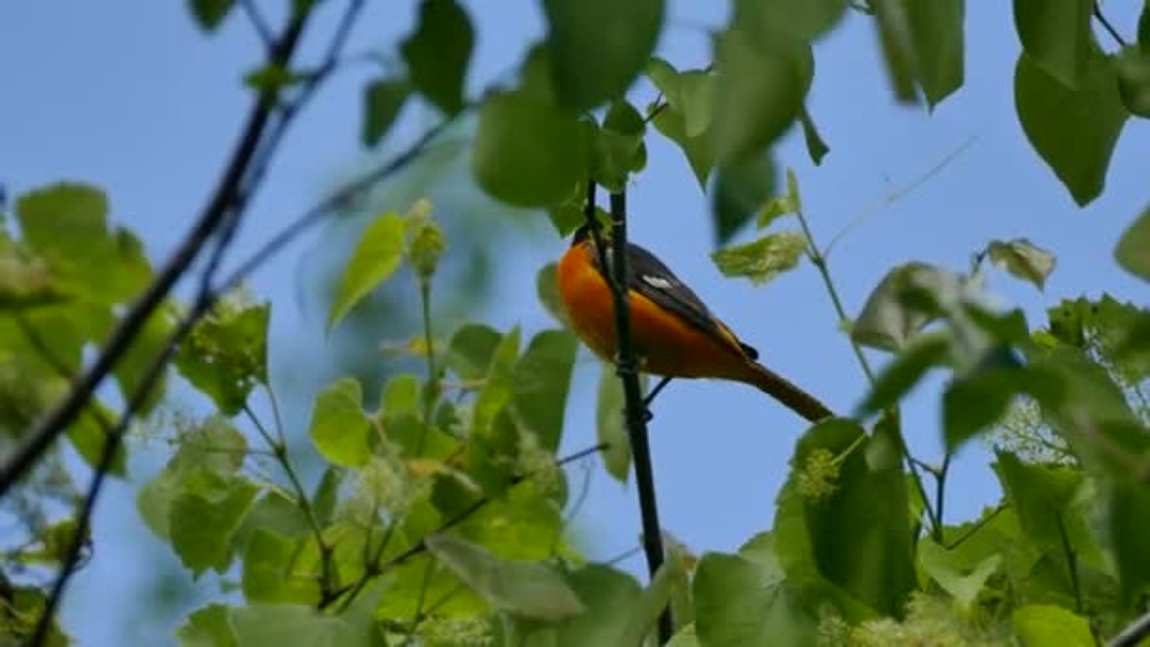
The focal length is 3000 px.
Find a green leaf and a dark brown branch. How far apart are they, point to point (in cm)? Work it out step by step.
Green leaf: at (848, 515), depth ~ 146.4 cm
Dark brown branch: at (445, 526), depth ~ 127.9 cm
Gap in the image plane ~ 18.8 cm
Depth gap = 146.4 - 127.9 = 18.5 cm
Straight-line distance = sqrt(gap in the image plane**2 + depth gap**2) = sqrt(18.8**2 + 18.5**2) = 26.4 cm
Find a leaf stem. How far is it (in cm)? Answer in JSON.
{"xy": [863, 356], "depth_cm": 154.5}
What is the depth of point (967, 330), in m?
1.08
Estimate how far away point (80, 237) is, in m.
1.13
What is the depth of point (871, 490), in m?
1.47
